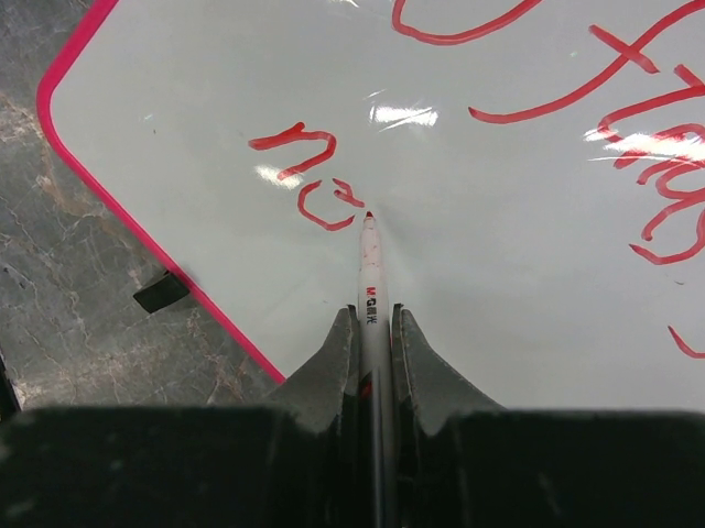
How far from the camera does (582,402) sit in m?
0.21

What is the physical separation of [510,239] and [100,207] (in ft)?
0.68

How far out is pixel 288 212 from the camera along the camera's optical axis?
8.24 inches

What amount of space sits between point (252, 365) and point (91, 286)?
0.310 ft

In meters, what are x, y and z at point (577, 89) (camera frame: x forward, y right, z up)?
(0.155, 0.076, 0.059)

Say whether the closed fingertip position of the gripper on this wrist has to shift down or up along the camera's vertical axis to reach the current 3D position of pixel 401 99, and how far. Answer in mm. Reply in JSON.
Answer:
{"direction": "up", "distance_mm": 77}

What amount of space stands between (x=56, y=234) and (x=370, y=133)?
0.17m

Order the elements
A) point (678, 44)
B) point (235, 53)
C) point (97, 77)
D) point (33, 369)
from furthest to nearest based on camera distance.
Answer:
point (33, 369) → point (97, 77) → point (235, 53) → point (678, 44)

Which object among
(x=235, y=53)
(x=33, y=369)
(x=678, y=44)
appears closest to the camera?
(x=678, y=44)

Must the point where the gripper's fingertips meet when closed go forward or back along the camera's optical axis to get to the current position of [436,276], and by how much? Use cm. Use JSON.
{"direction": "forward", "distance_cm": 5.5}

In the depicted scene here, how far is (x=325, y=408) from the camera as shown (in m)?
0.07

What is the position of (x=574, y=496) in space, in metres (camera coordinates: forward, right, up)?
(0.030, 0.015, -0.015)

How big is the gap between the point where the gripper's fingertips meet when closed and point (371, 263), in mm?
22

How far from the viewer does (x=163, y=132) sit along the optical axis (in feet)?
0.68

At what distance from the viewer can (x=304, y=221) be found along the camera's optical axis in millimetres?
209

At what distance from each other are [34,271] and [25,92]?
3.45 inches

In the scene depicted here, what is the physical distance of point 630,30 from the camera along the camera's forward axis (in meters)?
0.14

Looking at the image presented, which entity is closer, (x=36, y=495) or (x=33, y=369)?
(x=36, y=495)

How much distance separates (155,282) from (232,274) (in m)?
0.04

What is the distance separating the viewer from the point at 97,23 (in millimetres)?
191

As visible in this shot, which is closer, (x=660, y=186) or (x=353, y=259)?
(x=660, y=186)

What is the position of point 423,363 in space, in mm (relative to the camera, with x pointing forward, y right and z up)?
(95, 14, -20)

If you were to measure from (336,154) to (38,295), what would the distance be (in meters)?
0.17

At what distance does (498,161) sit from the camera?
17.3 centimetres

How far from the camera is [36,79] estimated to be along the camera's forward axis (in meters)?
0.24

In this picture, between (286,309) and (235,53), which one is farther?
(286,309)

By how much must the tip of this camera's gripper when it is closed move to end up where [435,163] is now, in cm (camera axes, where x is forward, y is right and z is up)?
(3.2, 2.3, 5.6)
